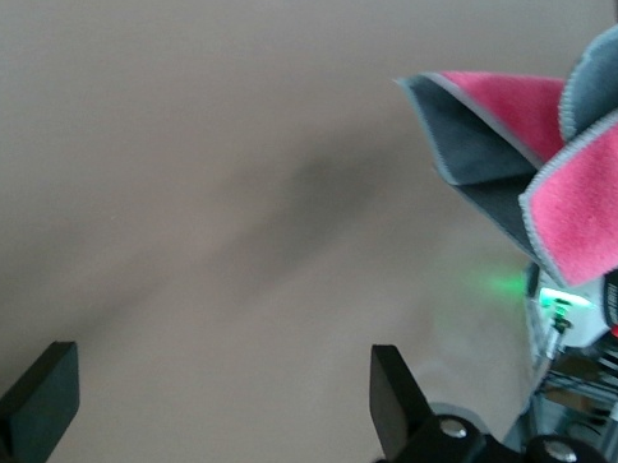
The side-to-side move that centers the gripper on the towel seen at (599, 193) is 203 mm right.
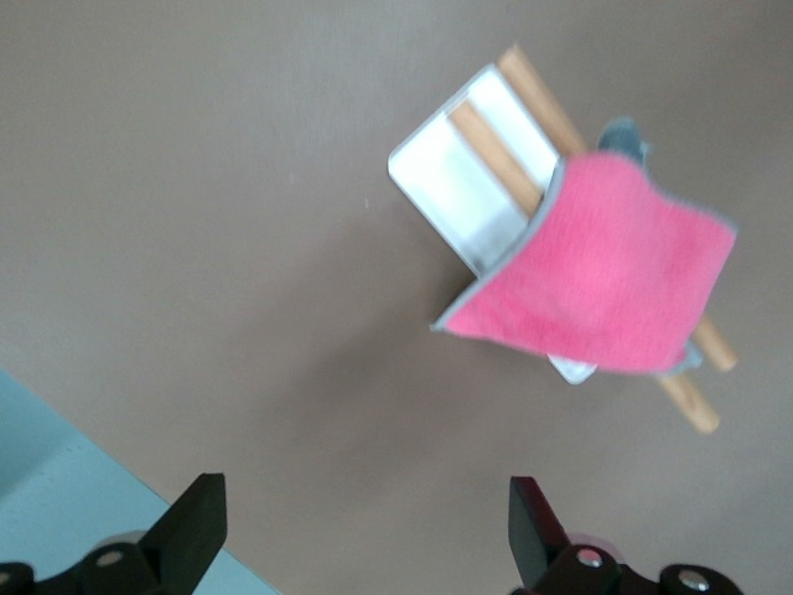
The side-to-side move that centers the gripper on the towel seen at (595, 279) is 107 mm right.
